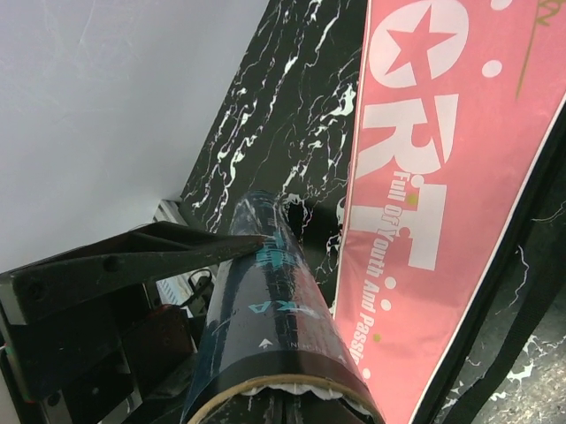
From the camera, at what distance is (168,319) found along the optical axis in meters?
0.178

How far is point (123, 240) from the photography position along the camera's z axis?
0.584 ft

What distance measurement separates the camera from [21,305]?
0.379ft

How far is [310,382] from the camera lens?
88 millimetres

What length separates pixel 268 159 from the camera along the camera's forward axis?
1.387 ft

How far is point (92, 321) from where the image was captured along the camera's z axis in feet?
0.496

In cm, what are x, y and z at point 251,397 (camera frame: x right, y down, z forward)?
(-0.9, 4.5, 8.6)

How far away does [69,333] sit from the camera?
0.142 m

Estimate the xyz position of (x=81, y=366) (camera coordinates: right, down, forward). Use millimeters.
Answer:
(-85, 63, 143)

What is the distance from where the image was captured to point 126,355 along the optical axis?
0.531ft

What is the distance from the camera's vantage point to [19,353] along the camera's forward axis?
0.126m
